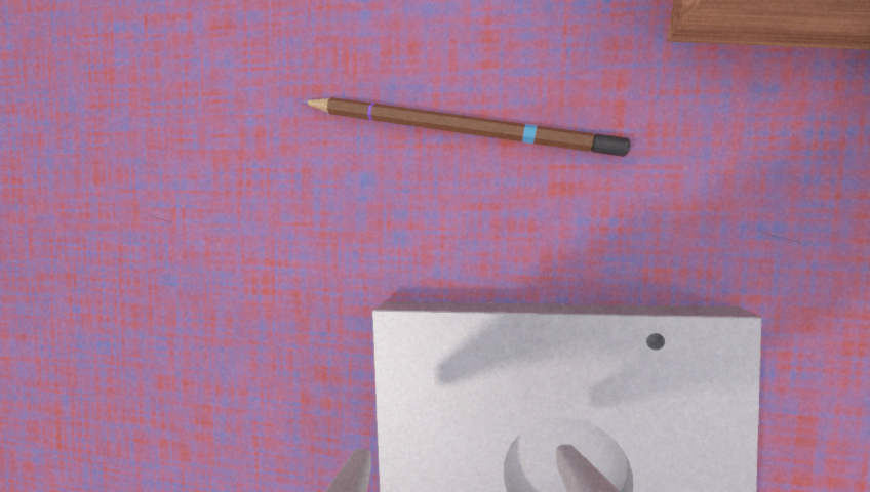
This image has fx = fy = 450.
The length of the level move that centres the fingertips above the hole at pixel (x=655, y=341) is 7.9 centimeters.
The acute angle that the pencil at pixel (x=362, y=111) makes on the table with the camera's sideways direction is 10 degrees.
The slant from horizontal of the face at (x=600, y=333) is 0 degrees.
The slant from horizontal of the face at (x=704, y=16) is 90 degrees.
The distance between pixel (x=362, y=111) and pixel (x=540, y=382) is 14.0 centimeters.
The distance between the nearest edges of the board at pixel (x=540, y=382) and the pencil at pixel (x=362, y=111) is 6.3 centimeters.
